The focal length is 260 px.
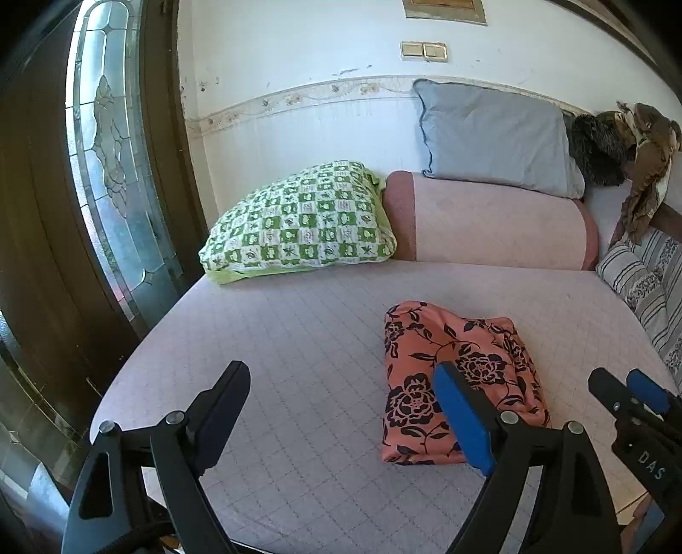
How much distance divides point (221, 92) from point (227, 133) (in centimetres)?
22.3

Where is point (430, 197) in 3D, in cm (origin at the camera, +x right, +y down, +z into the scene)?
(27.6, -29.1, 72.5)

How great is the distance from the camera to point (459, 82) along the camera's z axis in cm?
62.4

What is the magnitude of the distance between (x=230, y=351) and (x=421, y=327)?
1.171 feet

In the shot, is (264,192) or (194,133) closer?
(264,192)

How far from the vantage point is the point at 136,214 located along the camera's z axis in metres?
0.750

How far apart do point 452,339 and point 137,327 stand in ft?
3.446

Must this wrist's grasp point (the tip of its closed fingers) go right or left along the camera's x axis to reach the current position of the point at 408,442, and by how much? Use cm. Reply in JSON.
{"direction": "right", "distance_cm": 7.6}

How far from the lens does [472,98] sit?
62.0 centimetres

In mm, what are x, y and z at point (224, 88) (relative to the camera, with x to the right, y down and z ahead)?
(-524, -937, 830)

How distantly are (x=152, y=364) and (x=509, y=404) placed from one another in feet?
2.129

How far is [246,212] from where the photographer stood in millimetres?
680

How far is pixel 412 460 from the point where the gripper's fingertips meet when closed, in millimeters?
226

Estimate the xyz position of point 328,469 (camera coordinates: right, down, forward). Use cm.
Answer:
(-1.4, 22.2, 27.5)

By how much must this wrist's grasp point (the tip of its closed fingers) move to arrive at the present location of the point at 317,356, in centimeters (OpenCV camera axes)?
(-3.8, 7.7, 32.1)

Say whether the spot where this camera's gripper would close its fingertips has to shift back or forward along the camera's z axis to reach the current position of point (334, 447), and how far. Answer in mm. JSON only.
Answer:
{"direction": "forward", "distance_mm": 173}

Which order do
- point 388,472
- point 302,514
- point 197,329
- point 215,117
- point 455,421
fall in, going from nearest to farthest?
point 455,421 → point 302,514 → point 388,472 → point 197,329 → point 215,117

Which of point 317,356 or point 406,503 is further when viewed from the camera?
point 317,356

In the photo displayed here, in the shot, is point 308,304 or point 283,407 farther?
point 308,304

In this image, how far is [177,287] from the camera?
1018 mm

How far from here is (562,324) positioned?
0.436 metres

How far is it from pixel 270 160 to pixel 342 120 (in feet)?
1.186

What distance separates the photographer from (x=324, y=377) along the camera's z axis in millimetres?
411

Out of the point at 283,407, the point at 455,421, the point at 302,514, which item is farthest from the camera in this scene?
the point at 283,407

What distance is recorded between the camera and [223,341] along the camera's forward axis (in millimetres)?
500

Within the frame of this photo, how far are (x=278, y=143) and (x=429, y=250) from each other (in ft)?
2.505

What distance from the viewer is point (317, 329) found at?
515 mm
